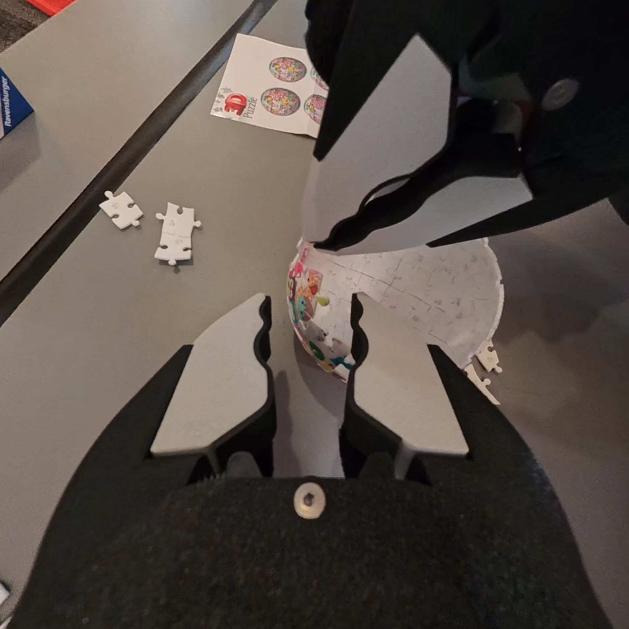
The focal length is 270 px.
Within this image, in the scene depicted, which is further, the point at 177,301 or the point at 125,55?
the point at 125,55

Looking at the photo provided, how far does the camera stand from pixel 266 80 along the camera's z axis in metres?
0.321

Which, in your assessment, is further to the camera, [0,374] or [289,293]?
[0,374]

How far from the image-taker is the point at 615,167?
7.2 centimetres

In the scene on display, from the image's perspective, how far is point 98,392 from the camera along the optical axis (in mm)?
192

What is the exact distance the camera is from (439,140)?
0.078 meters

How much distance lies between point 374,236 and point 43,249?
0.267 metres

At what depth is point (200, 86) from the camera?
30.0 cm

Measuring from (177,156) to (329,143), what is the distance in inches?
9.90

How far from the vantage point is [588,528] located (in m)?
0.220

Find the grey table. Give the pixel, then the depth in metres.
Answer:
(209, 163), 0.270 metres

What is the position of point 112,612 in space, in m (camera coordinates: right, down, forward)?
(-0.028, 0.042, 0.037)

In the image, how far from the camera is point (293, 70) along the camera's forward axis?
334 mm

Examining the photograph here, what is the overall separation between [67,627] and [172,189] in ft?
0.948

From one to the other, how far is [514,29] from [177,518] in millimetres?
112

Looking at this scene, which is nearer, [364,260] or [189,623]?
[189,623]

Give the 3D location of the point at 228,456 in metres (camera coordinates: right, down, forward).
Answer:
(-0.021, 0.034, 0.064)

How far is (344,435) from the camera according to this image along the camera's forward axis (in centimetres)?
21.1
